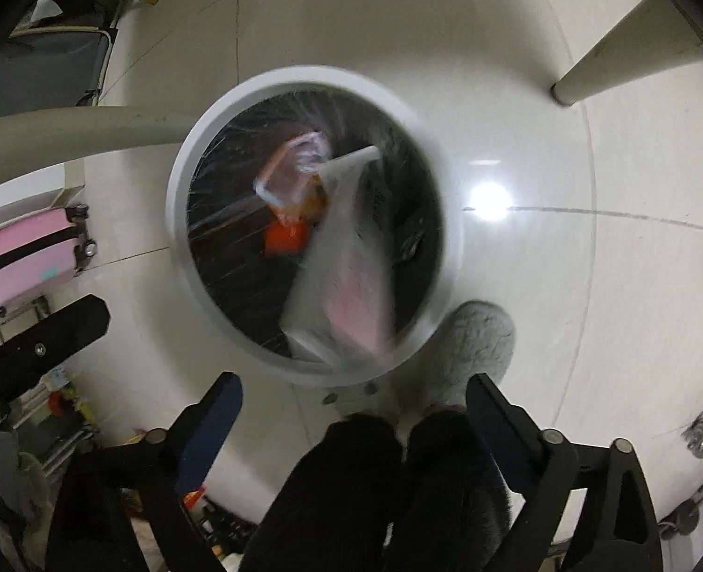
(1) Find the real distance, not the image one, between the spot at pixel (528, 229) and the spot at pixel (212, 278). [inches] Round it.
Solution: 16 inches.
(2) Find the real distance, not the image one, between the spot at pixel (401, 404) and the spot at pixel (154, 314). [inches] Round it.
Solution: 27 inches.
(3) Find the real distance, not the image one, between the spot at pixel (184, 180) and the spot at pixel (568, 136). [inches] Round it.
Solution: 20 inches.
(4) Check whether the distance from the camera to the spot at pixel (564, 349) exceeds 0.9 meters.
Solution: No.
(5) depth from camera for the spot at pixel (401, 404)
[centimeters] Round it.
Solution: 48 centimeters.
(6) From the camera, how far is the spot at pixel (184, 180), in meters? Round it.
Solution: 0.21 meters.
